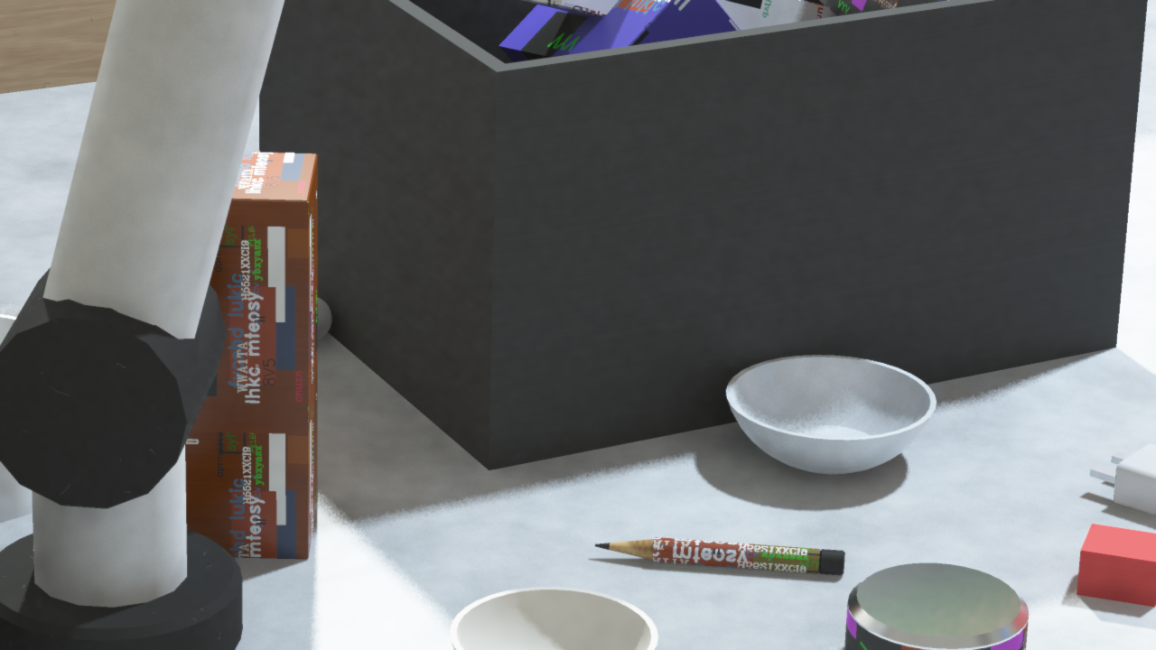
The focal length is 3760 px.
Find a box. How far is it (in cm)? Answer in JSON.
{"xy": [263, 369], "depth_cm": 182.6}
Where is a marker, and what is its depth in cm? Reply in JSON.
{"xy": [733, 555], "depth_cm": 186.3}
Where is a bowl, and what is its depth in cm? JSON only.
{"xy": [830, 411], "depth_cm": 202.8}
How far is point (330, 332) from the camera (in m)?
2.13
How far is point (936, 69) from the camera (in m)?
2.01
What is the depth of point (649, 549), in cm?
186.8
